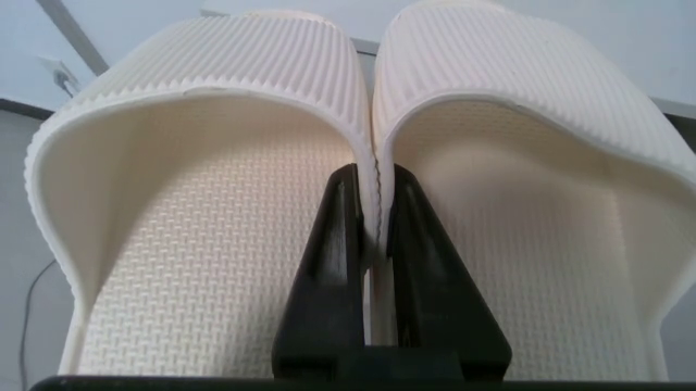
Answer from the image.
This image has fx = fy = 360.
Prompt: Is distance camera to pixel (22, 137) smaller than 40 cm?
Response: No

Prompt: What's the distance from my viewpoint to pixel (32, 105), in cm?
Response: 77.9

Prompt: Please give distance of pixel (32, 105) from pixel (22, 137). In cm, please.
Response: 21.5

